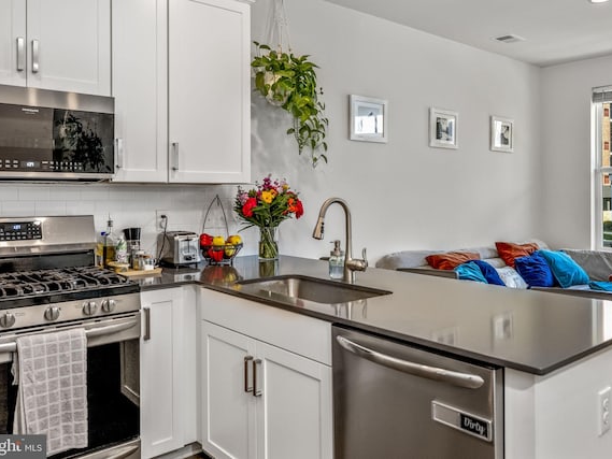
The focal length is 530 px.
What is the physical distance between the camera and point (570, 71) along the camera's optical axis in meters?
5.61

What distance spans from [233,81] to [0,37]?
3.74 feet

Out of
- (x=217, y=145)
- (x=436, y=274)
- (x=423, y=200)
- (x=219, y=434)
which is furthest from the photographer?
(x=423, y=200)

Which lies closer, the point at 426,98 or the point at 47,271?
the point at 47,271

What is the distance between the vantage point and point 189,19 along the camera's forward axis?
280cm

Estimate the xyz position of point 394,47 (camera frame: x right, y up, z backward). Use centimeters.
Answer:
(71, 147, -426)

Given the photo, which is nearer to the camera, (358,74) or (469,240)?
(358,74)

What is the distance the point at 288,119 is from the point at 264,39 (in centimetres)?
54

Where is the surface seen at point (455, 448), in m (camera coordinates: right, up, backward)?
(0.39, -0.57, -1.36)

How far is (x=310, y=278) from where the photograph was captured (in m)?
2.55

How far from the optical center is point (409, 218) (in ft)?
14.6

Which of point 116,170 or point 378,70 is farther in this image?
point 378,70

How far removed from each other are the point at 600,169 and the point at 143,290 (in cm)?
505

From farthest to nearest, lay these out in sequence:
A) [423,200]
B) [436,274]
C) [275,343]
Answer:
[423,200]
[436,274]
[275,343]

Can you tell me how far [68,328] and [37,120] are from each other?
0.93m

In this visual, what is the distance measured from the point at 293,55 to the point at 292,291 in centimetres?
166

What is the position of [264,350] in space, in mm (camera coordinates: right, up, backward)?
(-165, -479, -2086)

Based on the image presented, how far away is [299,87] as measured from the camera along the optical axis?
10.8 feet

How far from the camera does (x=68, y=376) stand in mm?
2103

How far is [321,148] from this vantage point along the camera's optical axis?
12.4ft

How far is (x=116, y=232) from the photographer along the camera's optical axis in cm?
290

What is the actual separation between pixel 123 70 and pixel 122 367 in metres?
1.40

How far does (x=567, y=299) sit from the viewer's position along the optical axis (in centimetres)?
193
